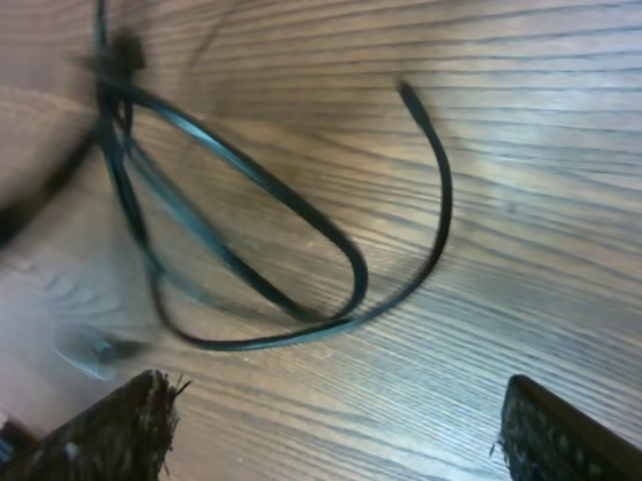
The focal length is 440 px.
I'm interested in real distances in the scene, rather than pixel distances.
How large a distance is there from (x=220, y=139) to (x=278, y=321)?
0.126 m

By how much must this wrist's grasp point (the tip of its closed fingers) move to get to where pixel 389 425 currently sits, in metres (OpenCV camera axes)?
(0.036, 0.076, 0.162)

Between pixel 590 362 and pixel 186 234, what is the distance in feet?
0.859

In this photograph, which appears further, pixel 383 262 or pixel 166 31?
pixel 166 31

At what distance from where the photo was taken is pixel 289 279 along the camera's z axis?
0.277 meters

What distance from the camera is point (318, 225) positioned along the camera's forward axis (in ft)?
0.853

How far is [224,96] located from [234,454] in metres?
0.258

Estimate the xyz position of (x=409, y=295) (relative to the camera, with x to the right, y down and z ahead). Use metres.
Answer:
(0.049, 0.031, 0.237)

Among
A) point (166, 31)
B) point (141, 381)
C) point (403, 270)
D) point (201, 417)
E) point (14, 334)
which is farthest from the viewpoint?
point (14, 334)

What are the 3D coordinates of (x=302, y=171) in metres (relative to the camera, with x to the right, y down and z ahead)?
(-0.010, -0.041, 0.260)

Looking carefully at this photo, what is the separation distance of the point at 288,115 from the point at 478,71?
0.111 metres

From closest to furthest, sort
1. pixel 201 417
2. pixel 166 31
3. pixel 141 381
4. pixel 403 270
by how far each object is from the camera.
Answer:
pixel 141 381 → pixel 403 270 → pixel 166 31 → pixel 201 417

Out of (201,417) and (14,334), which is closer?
(201,417)

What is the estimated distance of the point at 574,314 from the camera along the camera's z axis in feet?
0.643

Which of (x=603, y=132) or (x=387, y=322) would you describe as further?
(x=387, y=322)

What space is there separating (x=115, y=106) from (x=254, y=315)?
0.193 meters

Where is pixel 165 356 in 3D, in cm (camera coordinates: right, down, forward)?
(-12.3, 9.2, 35.2)

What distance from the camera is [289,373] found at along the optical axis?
28.9cm

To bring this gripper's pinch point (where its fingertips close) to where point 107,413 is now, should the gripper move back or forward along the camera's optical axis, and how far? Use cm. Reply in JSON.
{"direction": "back", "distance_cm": 1.9}

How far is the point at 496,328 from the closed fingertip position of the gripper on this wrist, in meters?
0.148

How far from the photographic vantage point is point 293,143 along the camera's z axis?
26.1 centimetres

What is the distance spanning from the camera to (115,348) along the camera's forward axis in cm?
38.4

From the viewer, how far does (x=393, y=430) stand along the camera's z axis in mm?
255

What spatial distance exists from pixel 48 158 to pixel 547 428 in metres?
0.434

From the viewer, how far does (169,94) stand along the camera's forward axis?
0.306 m

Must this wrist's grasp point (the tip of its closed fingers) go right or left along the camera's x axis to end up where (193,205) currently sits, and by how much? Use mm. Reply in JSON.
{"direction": "left", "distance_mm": 94}

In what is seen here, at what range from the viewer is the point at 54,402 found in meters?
0.454
